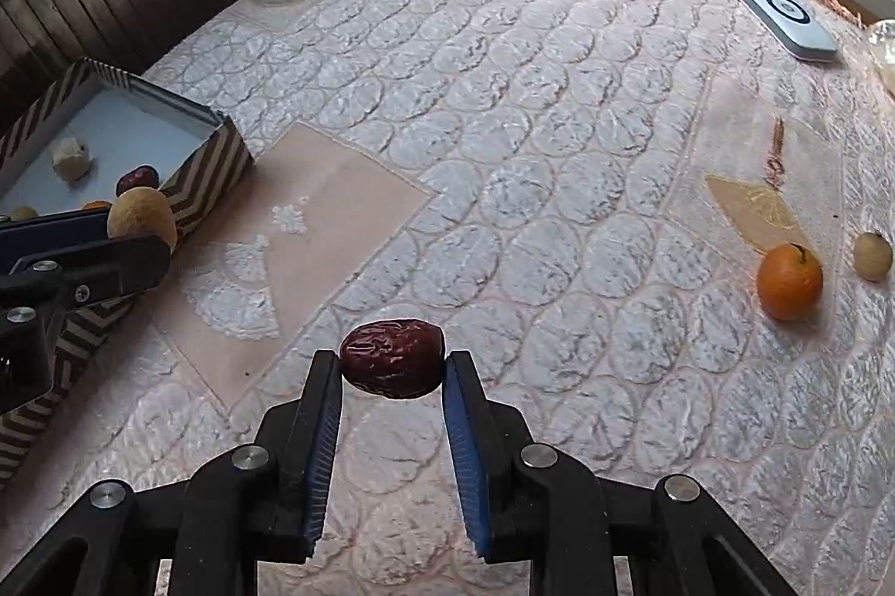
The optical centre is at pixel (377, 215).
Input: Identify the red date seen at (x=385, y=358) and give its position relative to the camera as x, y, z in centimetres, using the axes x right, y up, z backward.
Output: (0.1, -2.8, -11.7)
